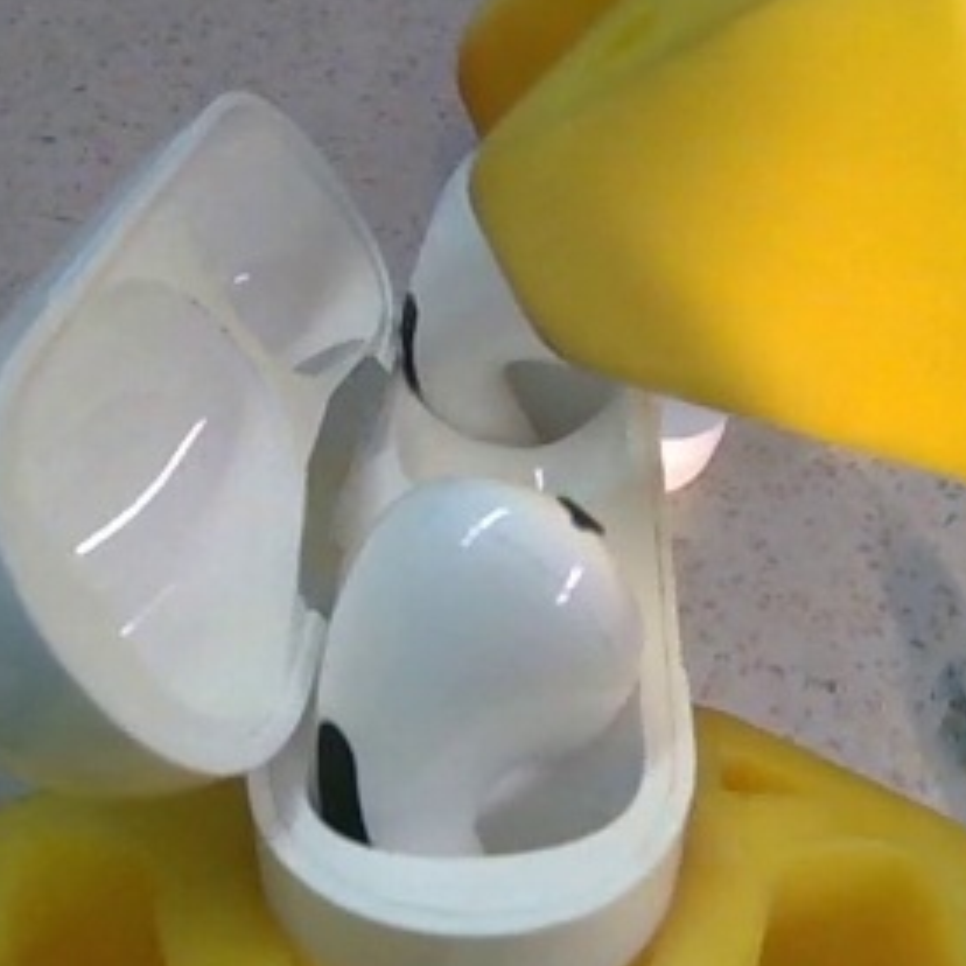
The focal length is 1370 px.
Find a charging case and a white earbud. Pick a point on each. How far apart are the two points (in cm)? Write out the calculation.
Charging case: at (134, 495), depth: about 6.2 cm
White earbud: at (484, 635), depth: about 6.0 cm
Offset across the image: about 1.7 cm
Depth offset = 6.2 - 6.0 = 0.2 cm
Total distance = sqrt(offset across the image^2 + depth offset^2) = sqrt(1.7^2 + 0.2^2) = 1.7 cm
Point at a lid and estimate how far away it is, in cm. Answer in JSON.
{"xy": [89, 558], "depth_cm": 5.6}
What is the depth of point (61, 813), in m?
0.070
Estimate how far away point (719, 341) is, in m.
0.073
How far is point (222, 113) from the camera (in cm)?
9.1
